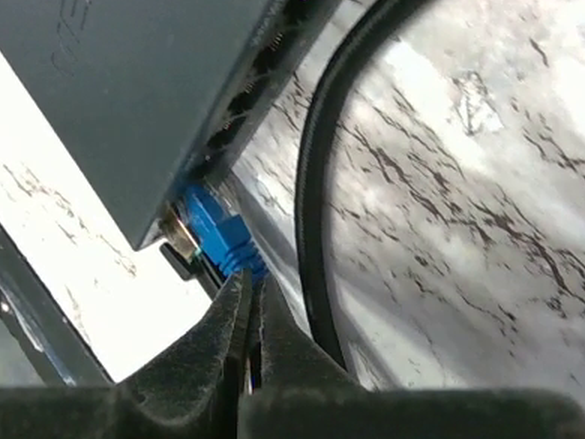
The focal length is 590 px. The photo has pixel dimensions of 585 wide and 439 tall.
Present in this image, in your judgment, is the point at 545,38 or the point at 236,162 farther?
the point at 236,162

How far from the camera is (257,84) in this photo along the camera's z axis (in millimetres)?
128

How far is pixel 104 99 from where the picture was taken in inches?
5.93

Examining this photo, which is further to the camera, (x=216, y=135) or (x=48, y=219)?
(x=48, y=219)

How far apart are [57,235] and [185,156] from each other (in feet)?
0.630

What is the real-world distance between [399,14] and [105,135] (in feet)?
0.288

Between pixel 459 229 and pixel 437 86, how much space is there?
3.0 centimetres

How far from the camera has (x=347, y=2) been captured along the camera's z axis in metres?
0.118

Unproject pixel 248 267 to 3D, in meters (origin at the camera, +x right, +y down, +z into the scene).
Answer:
(-0.012, 0.013, 0.157)

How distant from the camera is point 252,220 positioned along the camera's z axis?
0.565 ft

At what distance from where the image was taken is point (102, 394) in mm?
39

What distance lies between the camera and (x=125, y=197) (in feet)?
0.540

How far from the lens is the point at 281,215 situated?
0.530 feet

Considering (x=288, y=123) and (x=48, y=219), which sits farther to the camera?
(x=48, y=219)

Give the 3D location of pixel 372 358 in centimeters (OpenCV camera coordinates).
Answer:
(2.1, 3.7, 15.9)

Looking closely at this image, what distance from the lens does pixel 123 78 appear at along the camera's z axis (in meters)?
0.140

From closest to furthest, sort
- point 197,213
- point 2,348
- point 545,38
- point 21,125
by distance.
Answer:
1. point 545,38
2. point 197,213
3. point 21,125
4. point 2,348

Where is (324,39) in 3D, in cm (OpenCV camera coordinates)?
(0.7, -3.9, 12.6)

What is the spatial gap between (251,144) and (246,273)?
0.036 metres

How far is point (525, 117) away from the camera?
102 millimetres

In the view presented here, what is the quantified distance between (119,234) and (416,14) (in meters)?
0.171

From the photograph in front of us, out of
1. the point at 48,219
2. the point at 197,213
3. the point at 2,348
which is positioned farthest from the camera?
the point at 2,348

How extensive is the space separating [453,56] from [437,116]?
0.040 ft
